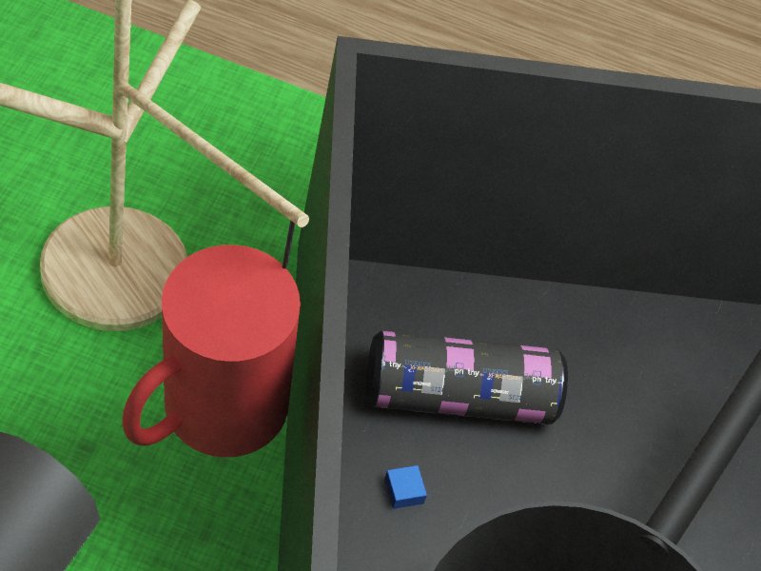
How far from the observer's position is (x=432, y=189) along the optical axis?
3.593ft

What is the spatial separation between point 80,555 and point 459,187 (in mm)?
359

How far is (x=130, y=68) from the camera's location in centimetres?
124.3

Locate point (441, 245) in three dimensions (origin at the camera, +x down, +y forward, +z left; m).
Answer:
(-0.030, 1.147, -0.045)

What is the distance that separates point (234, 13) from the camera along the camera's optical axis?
2318 millimetres

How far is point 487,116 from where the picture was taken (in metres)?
1.03

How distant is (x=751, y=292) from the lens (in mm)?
1188

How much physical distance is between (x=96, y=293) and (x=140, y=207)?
0.10m

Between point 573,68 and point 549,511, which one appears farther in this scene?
point 573,68

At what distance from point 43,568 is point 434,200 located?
624 millimetres

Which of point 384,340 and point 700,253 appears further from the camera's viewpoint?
point 700,253

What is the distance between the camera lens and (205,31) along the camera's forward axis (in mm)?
2287

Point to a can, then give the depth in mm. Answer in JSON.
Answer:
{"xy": [466, 378], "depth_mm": 1059}

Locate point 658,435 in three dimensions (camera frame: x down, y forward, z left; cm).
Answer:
(10.7, 111.5, -19.9)

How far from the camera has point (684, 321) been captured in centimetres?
117.9

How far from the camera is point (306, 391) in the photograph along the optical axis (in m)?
0.93

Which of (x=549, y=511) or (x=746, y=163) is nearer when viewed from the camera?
(x=549, y=511)

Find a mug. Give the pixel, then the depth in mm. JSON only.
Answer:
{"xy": [222, 353], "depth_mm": 841}

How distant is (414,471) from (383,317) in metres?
0.14
